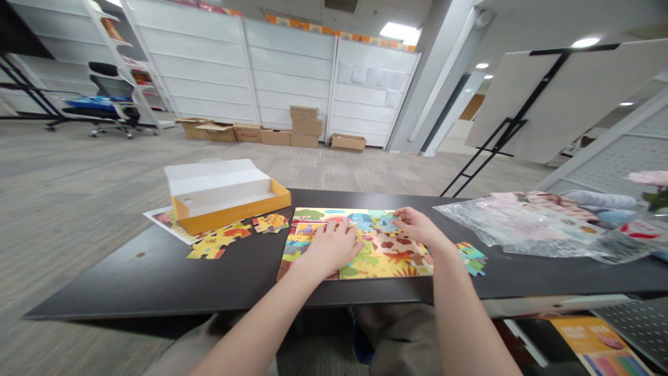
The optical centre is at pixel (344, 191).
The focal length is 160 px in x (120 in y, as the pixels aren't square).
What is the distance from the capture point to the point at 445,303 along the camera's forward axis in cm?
24.6

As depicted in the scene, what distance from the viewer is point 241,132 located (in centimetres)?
254.0

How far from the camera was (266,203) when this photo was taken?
0.411 meters

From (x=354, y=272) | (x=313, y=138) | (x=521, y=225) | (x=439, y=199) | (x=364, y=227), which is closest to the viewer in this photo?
(x=354, y=272)

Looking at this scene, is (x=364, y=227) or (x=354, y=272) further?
(x=364, y=227)

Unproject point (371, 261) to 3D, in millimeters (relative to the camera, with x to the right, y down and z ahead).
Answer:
(53, 185, 322)

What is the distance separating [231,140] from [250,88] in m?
0.969

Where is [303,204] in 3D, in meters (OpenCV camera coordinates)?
(-0.360, 0.162, 1.415)

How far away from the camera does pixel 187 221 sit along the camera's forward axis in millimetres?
309

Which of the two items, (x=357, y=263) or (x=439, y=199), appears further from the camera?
(x=439, y=199)

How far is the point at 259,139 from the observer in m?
2.599

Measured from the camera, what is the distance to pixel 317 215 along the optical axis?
428 mm

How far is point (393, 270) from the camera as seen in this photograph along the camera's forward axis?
12.13 inches

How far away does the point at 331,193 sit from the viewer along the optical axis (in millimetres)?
1522

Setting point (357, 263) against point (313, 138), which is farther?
point (313, 138)

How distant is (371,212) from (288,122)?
2534 mm

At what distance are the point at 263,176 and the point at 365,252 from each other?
0.403 meters

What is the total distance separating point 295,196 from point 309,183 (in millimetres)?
342

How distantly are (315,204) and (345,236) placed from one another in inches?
44.90

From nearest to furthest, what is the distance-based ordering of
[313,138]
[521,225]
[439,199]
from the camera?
[521,225]
[439,199]
[313,138]

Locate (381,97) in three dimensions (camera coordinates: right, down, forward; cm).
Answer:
(57.3, -187.9, 247.3)

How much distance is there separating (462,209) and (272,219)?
1.873ft

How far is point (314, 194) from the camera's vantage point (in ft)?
4.783
